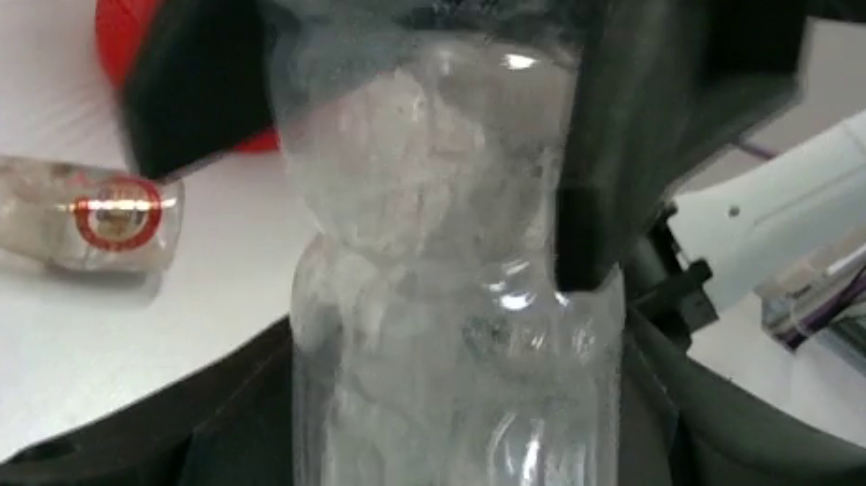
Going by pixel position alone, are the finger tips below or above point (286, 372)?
In the 2D image, the finger tips are above point (286, 372).
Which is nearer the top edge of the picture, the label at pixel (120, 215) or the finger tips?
The label at pixel (120, 215) is nearer the top of the picture than the finger tips.
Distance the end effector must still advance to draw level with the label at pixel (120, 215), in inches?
6.6 inches.
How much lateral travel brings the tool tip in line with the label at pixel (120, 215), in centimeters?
Approximately 18.7 centimeters left.
